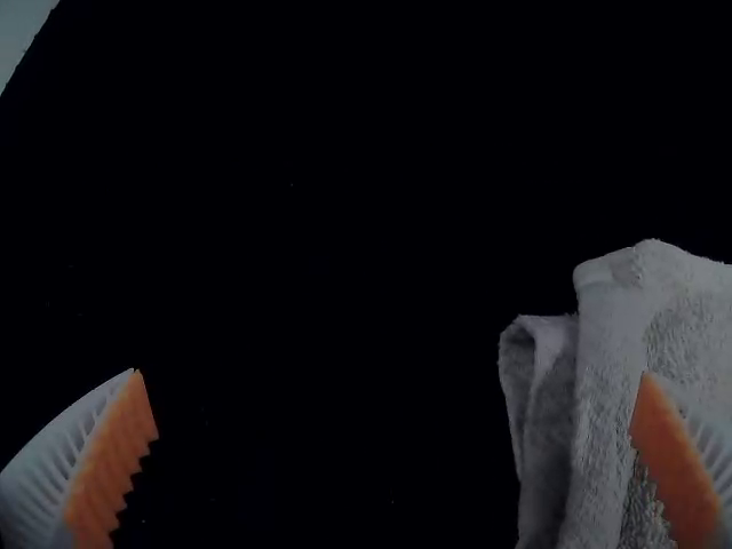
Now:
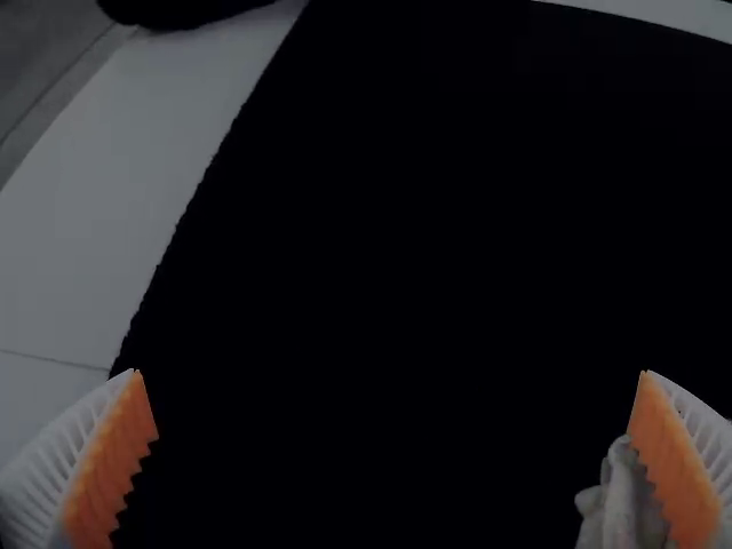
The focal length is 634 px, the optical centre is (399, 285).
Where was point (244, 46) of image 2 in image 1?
out of view
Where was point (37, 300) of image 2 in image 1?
out of view
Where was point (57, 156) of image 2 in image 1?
out of view
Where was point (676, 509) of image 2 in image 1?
on the gripper
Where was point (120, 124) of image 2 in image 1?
out of view
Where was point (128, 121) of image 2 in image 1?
out of view
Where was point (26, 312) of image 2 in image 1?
out of view
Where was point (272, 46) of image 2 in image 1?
out of view
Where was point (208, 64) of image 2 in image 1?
out of view
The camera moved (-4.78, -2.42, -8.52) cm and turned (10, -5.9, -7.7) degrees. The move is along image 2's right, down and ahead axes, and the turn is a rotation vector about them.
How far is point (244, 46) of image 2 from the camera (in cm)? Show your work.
In image 1: out of view, so can't triangulate
Depth by eye ≈ 58.3 cm
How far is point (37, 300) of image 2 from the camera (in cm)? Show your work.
In image 1: out of view, so can't triangulate
Depth by eye ≈ 34.7 cm
